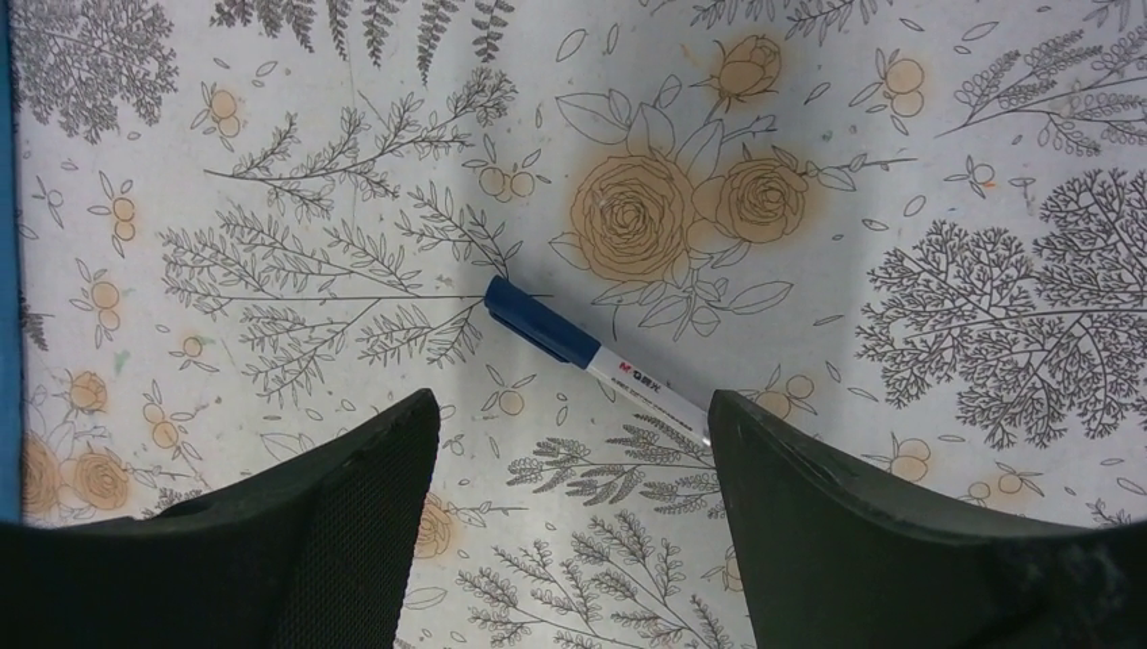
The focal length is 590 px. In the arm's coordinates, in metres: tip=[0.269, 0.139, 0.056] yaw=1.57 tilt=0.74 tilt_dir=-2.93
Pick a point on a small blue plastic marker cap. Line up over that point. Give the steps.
Small blue plastic marker cap: pixel (520, 311)
Going straight down, the gripper lands at: (602, 367)
Offset right in the picture ≈ -0.027 m
Offset up in the picture ≈ 0.018 m
Picture right, in the arm's axes = (cos(yaw), sin(yaw)) = (cos(1.57), sin(1.57)) = (0.001, 1.000)
Picture up, in the arm's axes = (-sin(yaw), cos(yaw)) = (-1.000, 0.001)
Move = offset right · picture right + offset up · picture up = -0.027 · (0.001, 1.000) + 0.018 · (-1.000, 0.001) = (-0.018, -0.027) m
Target = tip + move = (0.269, 0.139) + (-0.018, -0.027) = (0.251, 0.112) m
Distance to move = √((-0.018)² + (-0.027)²) = 0.032 m
Lined up to begin with (within 0.02 m)? 0.032 ≥ 0.02, so no
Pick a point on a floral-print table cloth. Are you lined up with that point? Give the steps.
Floral-print table cloth: pixel (810, 189)
Going straight down, the gripper lands at: (602, 367)
Offset right in the picture ≈ 0.063 m
Offset up in the picture ≈ 0.055 m
Picture right, in the arm's axes = (cos(yaw), sin(yaw)) = (cos(1.57), sin(1.57)) = (0.001, 1.000)
Picture up, in the arm's axes = (-sin(yaw), cos(yaw)) = (-1.000, 0.001)
Move = offset right · picture right + offset up · picture up = 0.063 · (0.001, 1.000) + 0.055 · (-1.000, 0.001) = (-0.055, 0.063) m
Target = tip + move = (0.269, 0.139) + (-0.055, 0.063) = (0.214, 0.202) m
Distance to move = √((-0.055)² + 0.063²) = 0.084 m
Lined up (within 0.02 m)? 0.084 ≥ 0.02, so no
